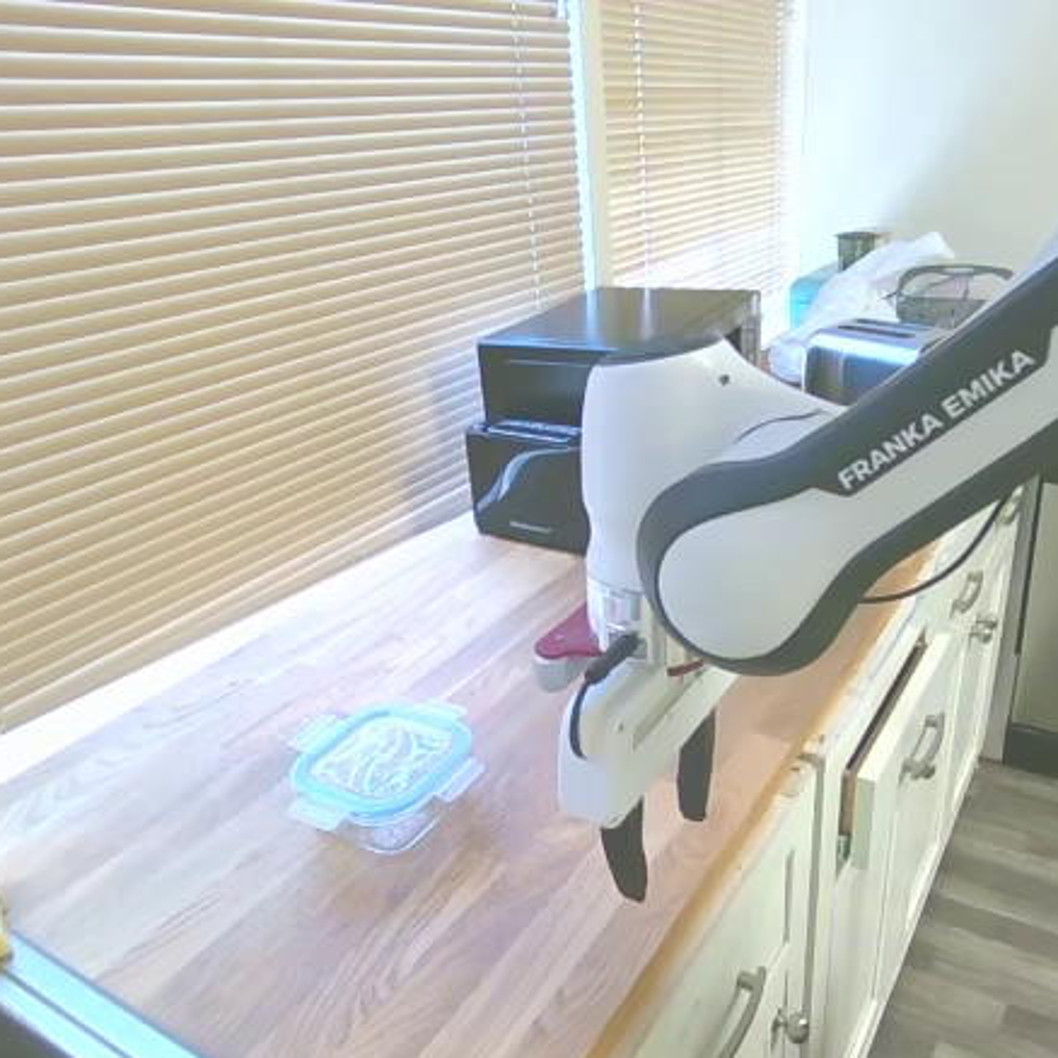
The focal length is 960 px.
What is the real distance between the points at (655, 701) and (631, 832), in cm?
8.6
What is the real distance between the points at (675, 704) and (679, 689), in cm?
1.2
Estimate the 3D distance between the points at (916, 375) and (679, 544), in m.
0.12
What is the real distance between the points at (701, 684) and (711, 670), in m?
0.01
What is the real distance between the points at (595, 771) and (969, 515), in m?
0.25
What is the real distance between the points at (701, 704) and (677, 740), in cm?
3.6
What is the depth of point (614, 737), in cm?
52.0
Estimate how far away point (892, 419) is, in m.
0.36
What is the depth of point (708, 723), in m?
0.66
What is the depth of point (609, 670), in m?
0.53
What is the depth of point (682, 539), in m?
0.41
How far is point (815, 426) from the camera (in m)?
0.47
